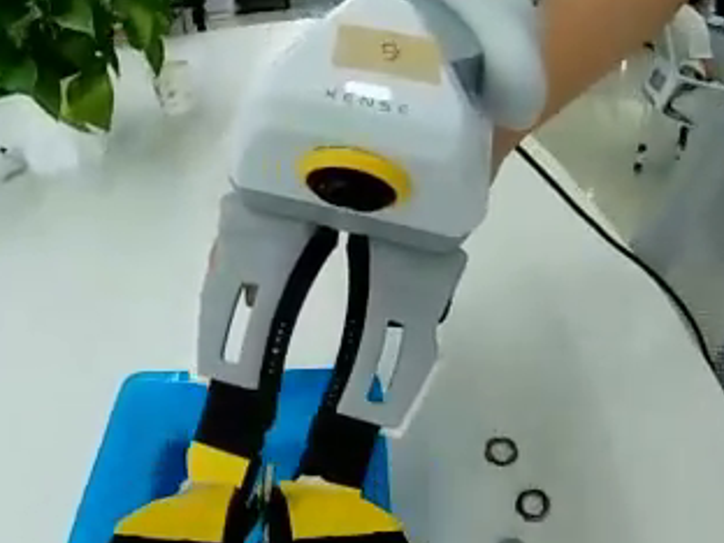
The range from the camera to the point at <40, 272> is 14.5 in.
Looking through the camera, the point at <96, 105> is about 18.5 in away.
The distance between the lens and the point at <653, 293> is 13.6 in.
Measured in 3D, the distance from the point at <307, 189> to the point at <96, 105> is 18.3 in.
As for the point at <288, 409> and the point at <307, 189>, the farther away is the point at <288, 409>.
